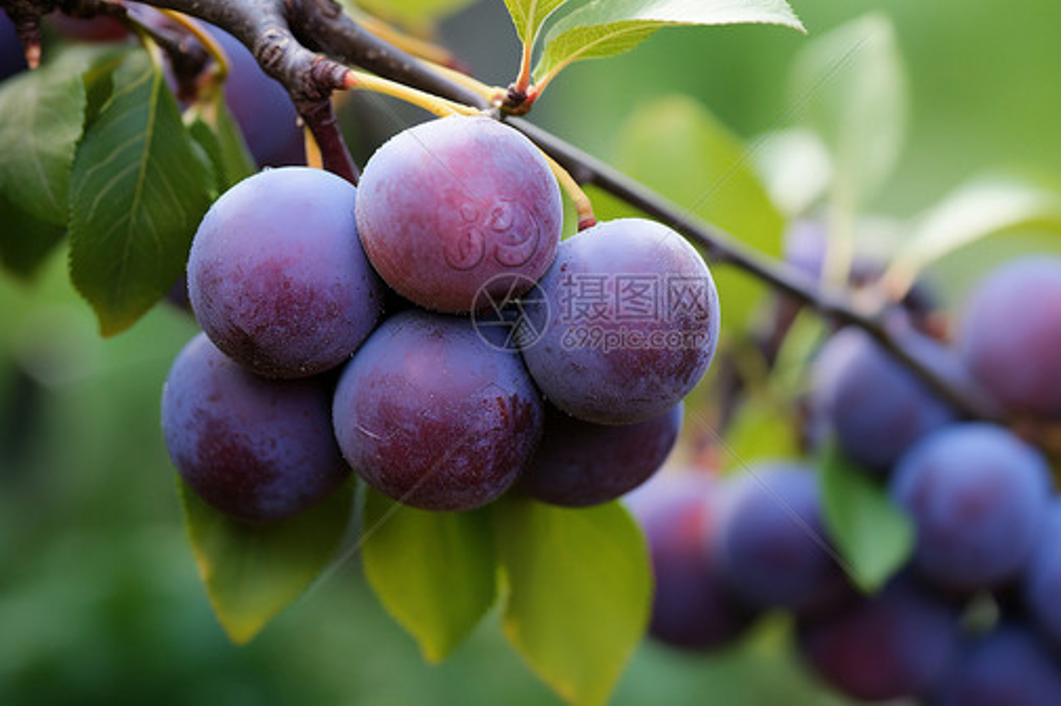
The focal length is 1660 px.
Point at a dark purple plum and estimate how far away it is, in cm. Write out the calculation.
Location: (284, 274)
Opposite edges: (269, 169), (299, 375)
Size in pixels = sqrt((299 - 269)**2 + (375 - 169)**2) = 208 px
True size ~ 4.2 cm
Depth = focal length * true size / size in pixels = 1660 * 4.2 / 208 = 33.5 cm
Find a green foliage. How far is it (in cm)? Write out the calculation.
Location: (133, 198)
Opposite edges: (116, 333), (146, 53)
Size in pixels = sqrt((146 - 116)**2 + (333 - 53)**2) = 282 px
True size ~ 6.7 cm
Depth = focal length * true size / size in pixels = 1660 * 6.7 / 282 = 39.4 cm
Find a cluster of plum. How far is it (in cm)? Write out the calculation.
Location: (431, 335)
Opposite edges: (179, 356), (717, 322)
Size in pixels = sqrt((717 - 179)**2 + (356 - 322)**2) = 539 px
True size ~ 11.0 cm
Depth = focal length * true size / size in pixels = 1660 * 11.0 / 539 = 33.9 cm
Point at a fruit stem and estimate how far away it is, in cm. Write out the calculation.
Location: (406, 95)
Opposite edges: (345, 76), (477, 114)
Size in pixels = sqrt((477 - 345)**2 + (114 - 76)**2) = 137 px
True size ~ 2.8 cm
Depth = focal length * true size / size in pixels = 1660 * 2.8 / 137 = 33.9 cm
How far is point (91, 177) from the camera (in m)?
0.393
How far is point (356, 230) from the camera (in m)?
0.341
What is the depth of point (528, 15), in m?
0.362
